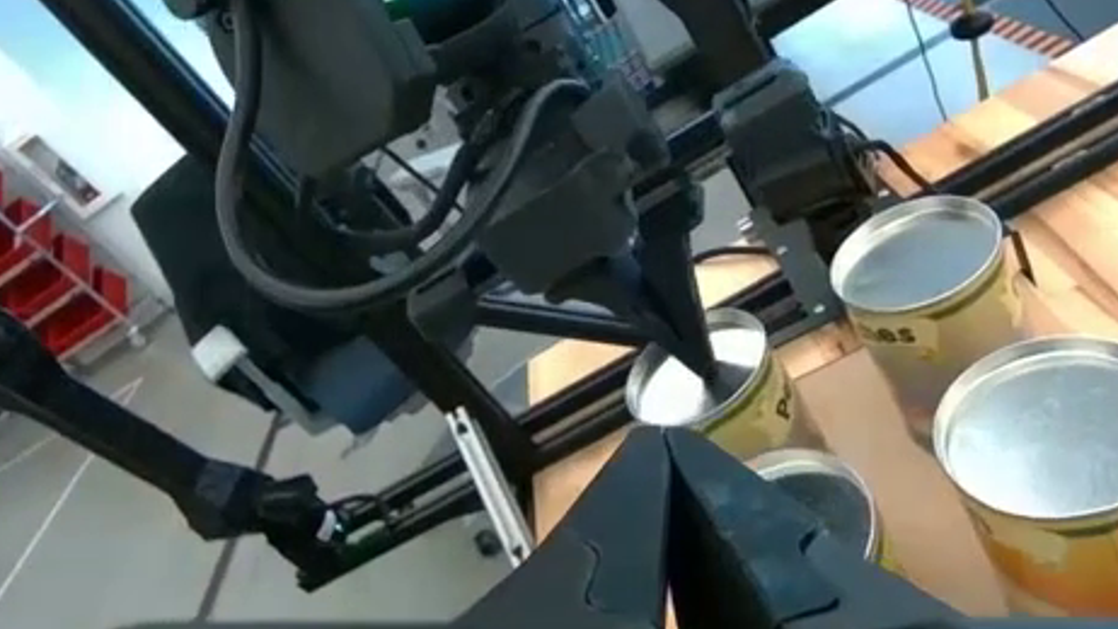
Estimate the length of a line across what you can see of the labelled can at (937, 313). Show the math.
True size ≈ 6.4 cm
Edges: (869, 350), (1012, 274)
Size in the image = √((1012 − 869)² + (350 − 274)²) = 162 px
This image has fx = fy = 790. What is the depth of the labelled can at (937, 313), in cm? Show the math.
Distance from the camera = focal length × true size ÷ size in the image = 790 × 6.4 ÷ 162 = 31.2 cm
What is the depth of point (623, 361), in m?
0.783
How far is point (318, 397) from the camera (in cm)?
198.8
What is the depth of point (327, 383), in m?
2.025
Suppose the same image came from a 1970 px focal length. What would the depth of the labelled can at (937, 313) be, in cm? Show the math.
Distance from the camera = focal length × true size ÷ size in the image = 1970 × 6.4 ÷ 162 = 77.8 cm
